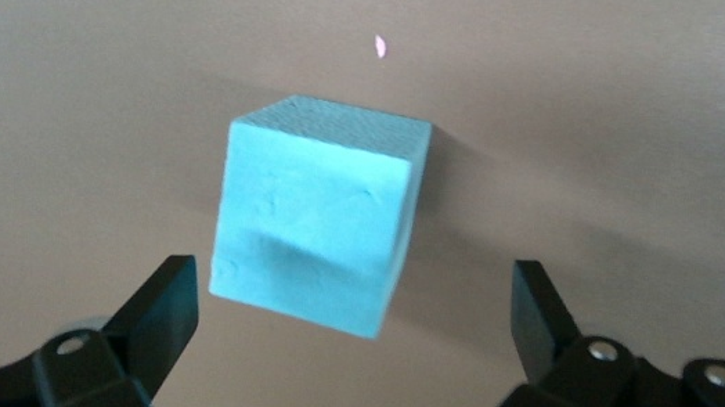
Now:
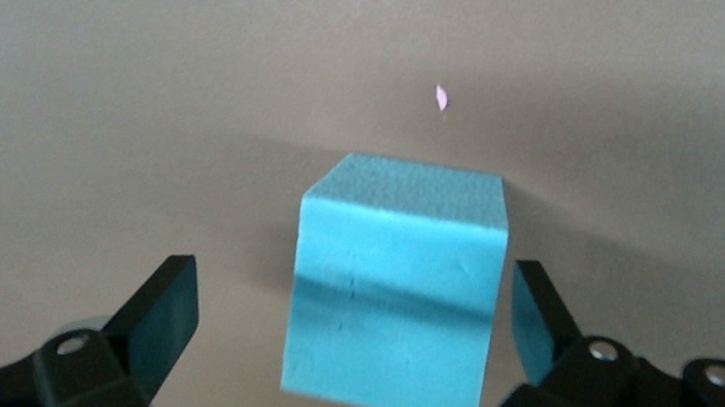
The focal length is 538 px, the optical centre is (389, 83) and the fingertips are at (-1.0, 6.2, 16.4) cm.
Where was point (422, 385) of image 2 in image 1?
[331, 296]
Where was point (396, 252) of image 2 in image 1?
[312, 175]
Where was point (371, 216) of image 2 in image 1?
[292, 142]
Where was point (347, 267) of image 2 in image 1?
[268, 187]
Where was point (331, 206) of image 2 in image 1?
[256, 132]
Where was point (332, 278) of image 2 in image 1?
[255, 196]
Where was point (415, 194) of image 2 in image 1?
[340, 128]
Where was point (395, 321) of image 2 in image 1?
[308, 238]
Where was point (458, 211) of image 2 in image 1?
[373, 143]
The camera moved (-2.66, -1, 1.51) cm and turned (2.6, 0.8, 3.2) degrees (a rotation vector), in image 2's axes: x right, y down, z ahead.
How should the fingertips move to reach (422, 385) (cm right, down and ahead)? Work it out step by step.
Match in image 1: (331, 296)
Lens distortion: small
With the camera's turn undone = (331, 296) rotated by (-2.6, -0.8, -3.2) degrees = (335, 328)
Disparity in x = 335 - 422 = -87 px
Pixels from centre = 335 - 389 = -54 px
Depth = (focal length * move right - pixels from centre * move ahead) / disparity = (538 * (-2.66) - (-54) * 1.51) / (-87) = (-1431.08 - (-81.54)) / (-87) = -1349.54 / (-87) = 15.5 cm
Right of the camera = (x - centre x) * depth / focal length = (422 - 389) * 15.5 / 538 = 1.0 cm
Down from the camera = (y - centre y) * depth / focal length = (385 - 83) * 15.5 / 538 = 8.7 cm
Offset = (right, down, depth) - fingertips = (1.0, 8.7, 15.5) - (-1.0, 6.2, 16.4) = (2.0, 2.5, -0.9) cm
Between the fingers? no
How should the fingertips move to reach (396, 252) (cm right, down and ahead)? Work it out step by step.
Match in image 1: (312, 175)
Lens distortion: small
With the camera's turn undone = (312, 175) rotated by (-2.6, -0.8, -3.2) degrees = (310, 205)
Disparity in x = 310 - 396 = -86 px
Pixels from centre = 310 - 389 = -79 px
Depth = (focal length * move right - pixels from centre * move ahead) / disparity = (538 * (-2.66) - (-79) * 1.51) / (-86) = (-1431.08 - (-119.29)) / (-86) = -1311.79 / (-86) = 15.3 cm
Right of the camera = (x - centre x) * depth / focal length = (396 - 389) * 15.3 / 538 = 0.2 cm
Down from the camera = (y - centre y) * depth / focal length = (252 - 83) * 15.3 / 538 = 4.8 cm
Offset = (right, down, depth) - fingertips = (0.2, 4.8, 15.3) - (-1.0, 6.2, 16.4) = (1.2, -1.4, -1.1) cm
Between the fingers? maybe
